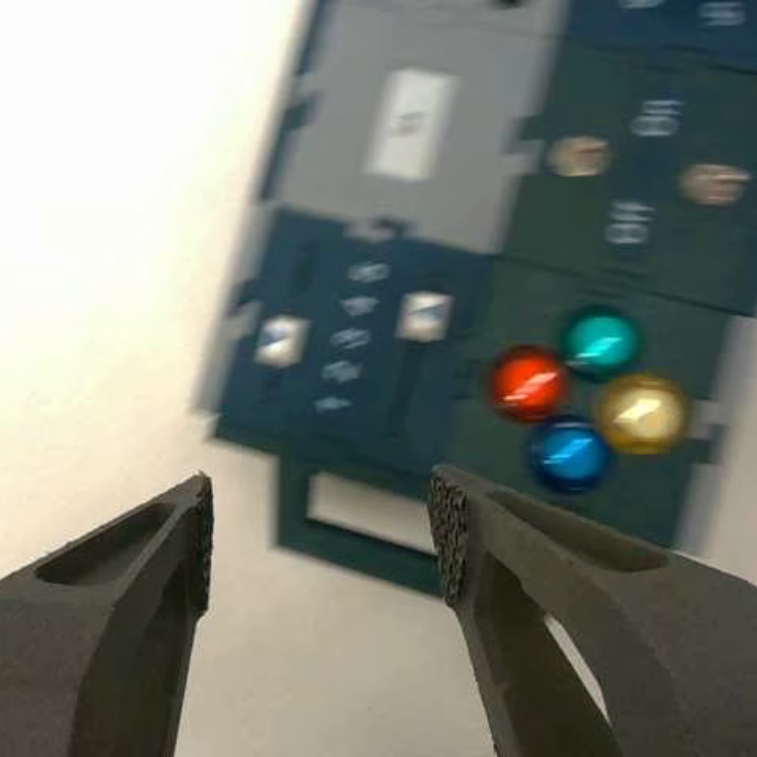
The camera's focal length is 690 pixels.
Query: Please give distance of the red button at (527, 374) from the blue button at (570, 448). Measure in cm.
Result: Roughly 3.3 cm
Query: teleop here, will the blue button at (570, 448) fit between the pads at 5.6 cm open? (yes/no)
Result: Yes
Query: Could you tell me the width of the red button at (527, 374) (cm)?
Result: Roughly 2.9 cm
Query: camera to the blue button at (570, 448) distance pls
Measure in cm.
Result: Roughly 26.9 cm
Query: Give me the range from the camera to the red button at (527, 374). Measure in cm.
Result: Roughly 27.4 cm
